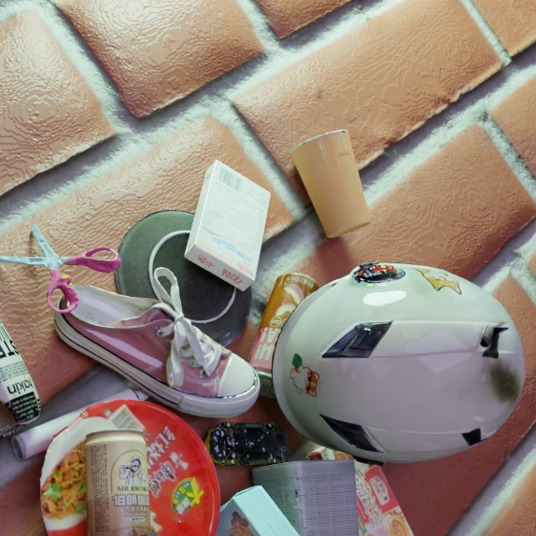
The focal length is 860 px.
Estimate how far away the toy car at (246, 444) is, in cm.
96.0
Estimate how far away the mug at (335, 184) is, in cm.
110.4
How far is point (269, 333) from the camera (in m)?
0.98
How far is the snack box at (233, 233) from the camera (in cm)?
101.7
